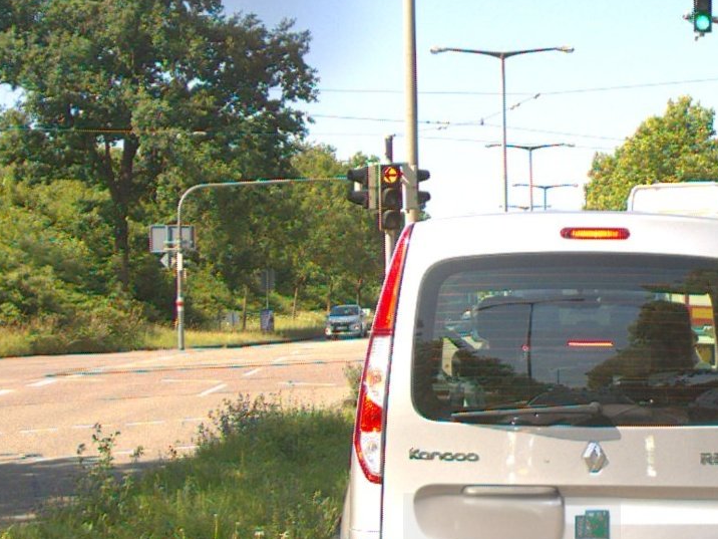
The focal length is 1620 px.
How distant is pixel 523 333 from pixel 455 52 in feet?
175

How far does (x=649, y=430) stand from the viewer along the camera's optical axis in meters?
5.48

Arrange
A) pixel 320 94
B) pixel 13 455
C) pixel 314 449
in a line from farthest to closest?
pixel 320 94 > pixel 13 455 > pixel 314 449

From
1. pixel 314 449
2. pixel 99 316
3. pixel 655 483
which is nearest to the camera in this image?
pixel 655 483

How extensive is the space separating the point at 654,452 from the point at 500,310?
1933 mm

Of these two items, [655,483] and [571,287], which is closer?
[655,483]

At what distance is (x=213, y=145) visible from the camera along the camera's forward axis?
7136 cm

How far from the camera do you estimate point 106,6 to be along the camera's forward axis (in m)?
71.5

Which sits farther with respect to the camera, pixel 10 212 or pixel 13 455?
pixel 10 212

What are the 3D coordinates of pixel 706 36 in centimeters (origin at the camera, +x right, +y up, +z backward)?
(515, 329, -2365)

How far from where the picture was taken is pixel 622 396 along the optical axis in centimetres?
526

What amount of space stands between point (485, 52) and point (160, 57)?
1696cm

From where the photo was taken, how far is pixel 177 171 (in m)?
67.9

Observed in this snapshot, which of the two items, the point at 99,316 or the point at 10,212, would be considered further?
the point at 10,212

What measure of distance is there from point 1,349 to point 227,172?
21706 millimetres

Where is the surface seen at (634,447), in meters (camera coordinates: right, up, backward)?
(0.90, -0.56, -5.25)

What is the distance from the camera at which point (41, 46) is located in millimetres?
73791

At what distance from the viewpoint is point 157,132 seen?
6815 cm

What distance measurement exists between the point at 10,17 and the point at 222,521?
219ft

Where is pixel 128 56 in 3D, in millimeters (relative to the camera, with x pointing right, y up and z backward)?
(-9593, 8544, -70015)

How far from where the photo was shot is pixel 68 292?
58.4 m

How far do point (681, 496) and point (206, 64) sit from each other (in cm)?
6656

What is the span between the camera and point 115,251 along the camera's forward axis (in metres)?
75.3
